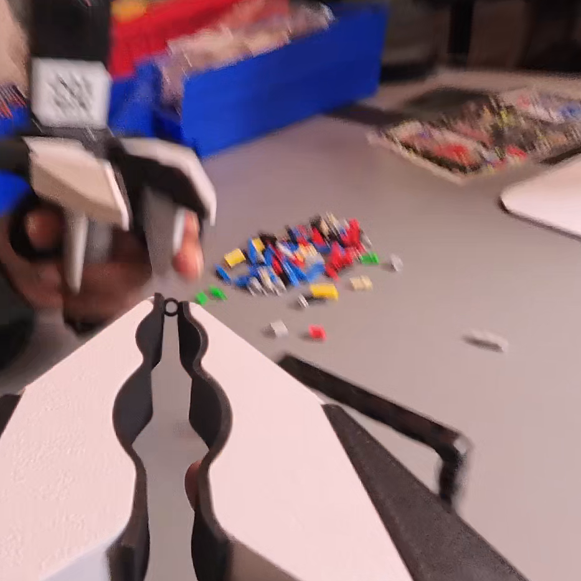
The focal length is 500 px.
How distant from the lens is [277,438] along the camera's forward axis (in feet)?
0.281

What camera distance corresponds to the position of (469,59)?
258.3cm

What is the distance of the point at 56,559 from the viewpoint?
57 millimetres

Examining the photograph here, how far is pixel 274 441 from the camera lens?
0.085 m

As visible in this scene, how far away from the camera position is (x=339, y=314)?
35.3cm

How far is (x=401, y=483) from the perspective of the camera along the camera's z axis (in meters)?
0.081

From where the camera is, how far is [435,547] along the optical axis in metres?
0.071

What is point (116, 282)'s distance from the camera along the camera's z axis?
263 millimetres

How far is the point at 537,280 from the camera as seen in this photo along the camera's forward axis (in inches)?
14.21
